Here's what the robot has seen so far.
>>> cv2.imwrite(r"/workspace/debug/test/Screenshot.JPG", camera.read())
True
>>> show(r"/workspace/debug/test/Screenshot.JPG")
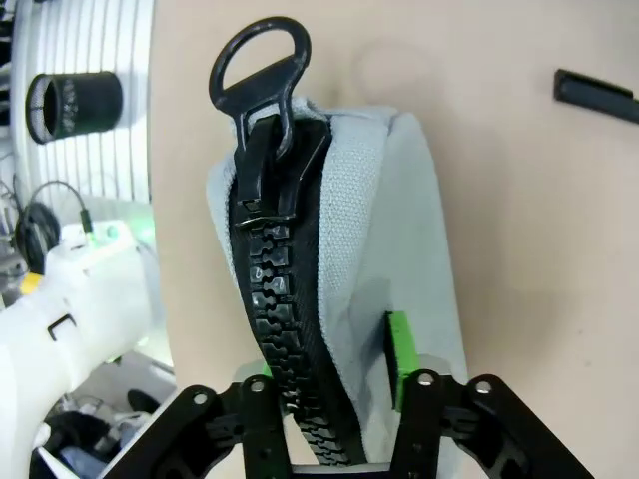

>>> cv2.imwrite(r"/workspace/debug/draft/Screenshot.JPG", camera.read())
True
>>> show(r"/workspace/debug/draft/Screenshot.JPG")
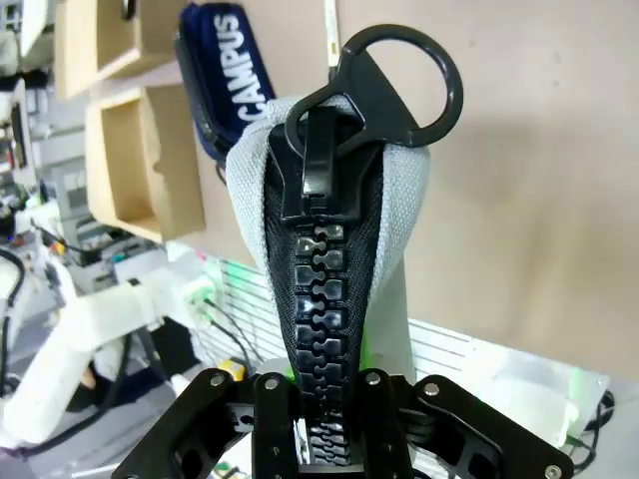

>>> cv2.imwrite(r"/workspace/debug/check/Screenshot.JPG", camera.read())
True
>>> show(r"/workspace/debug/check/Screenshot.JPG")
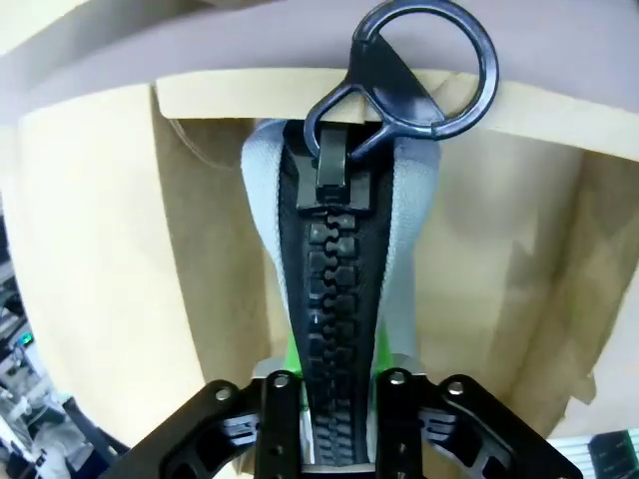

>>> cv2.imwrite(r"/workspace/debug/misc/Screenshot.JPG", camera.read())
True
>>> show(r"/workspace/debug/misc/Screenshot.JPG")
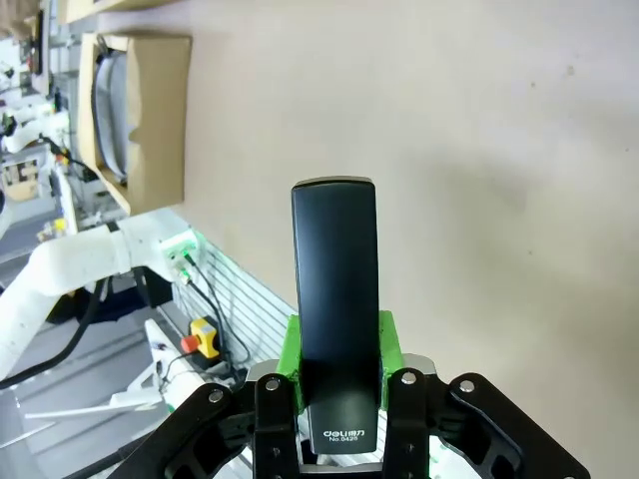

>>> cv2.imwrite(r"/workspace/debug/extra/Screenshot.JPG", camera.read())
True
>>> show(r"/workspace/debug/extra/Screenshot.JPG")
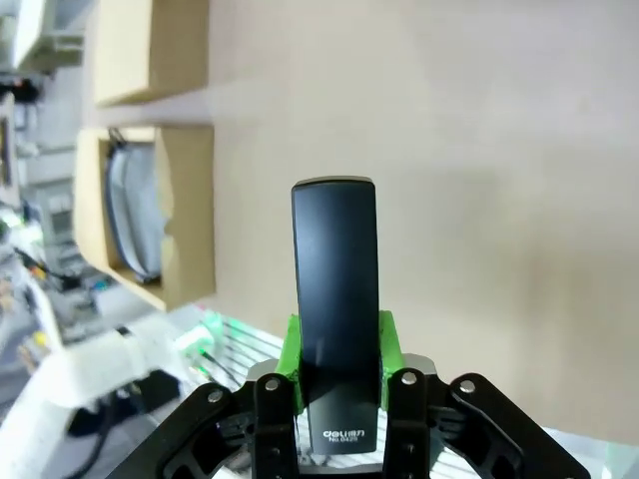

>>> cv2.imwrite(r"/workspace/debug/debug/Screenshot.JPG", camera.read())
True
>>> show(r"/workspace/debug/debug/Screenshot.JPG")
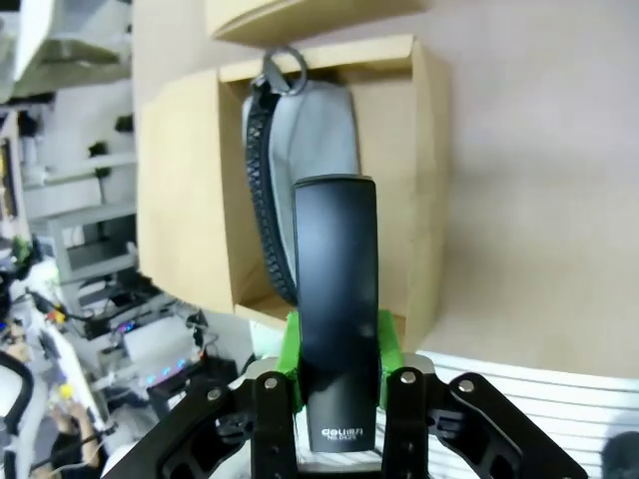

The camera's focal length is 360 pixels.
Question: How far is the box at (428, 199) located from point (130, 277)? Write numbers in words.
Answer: Two hundred nineteen centimetres

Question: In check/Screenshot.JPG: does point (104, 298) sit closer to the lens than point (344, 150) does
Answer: No

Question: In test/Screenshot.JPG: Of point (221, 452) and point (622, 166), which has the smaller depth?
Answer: Point (221, 452)

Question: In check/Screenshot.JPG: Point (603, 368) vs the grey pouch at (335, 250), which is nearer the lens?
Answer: The grey pouch at (335, 250)

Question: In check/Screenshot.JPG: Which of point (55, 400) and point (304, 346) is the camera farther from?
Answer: Point (55, 400)

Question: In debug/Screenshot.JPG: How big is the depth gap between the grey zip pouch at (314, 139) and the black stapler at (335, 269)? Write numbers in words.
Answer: Seventeen centimetres

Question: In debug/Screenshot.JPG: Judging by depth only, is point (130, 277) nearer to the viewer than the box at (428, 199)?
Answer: No

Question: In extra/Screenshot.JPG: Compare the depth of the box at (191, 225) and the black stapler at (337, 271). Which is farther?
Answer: The box

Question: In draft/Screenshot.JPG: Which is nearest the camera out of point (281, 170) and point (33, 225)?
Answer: Point (281, 170)

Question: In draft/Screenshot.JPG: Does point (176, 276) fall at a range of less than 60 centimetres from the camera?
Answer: No

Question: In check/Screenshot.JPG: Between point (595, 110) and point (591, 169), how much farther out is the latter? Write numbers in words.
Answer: Six centimetres

